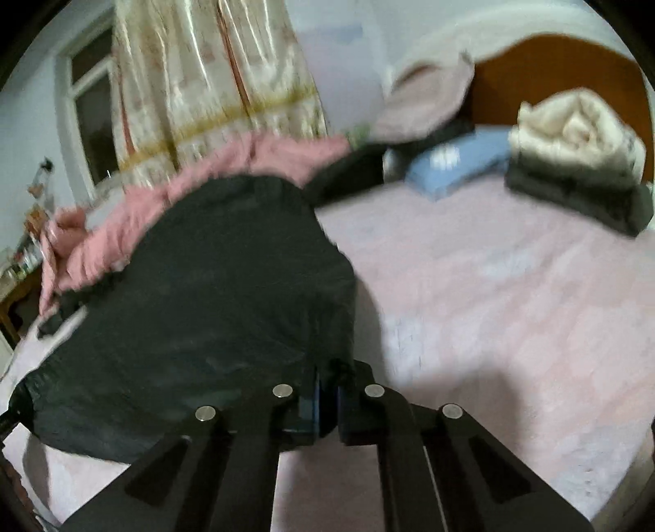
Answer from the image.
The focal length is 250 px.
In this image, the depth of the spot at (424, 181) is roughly 43.2 cm.
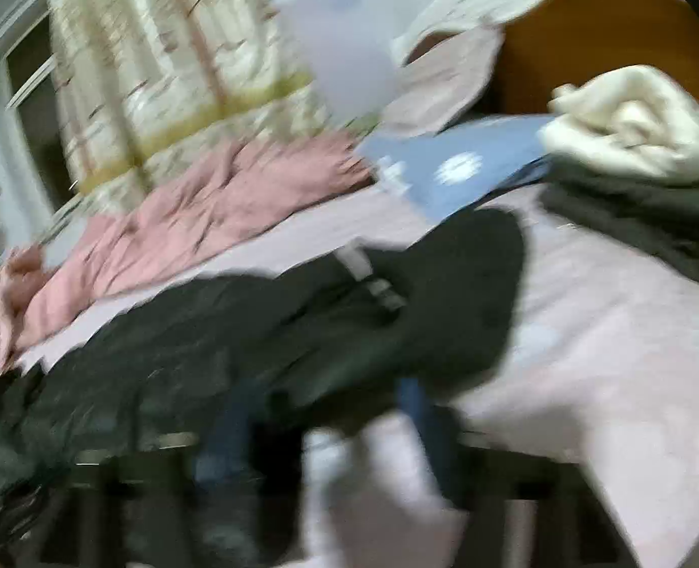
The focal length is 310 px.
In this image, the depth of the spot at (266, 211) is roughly 63.1 cm.
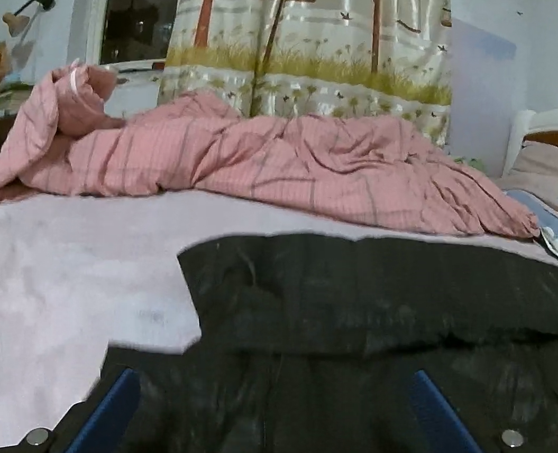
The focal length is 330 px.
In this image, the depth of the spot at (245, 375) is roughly 17.6 cm.
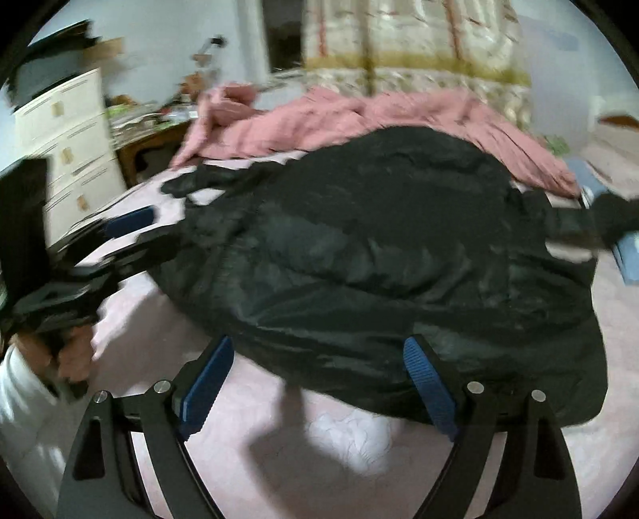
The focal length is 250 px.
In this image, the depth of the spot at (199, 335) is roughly 20.0 cm.
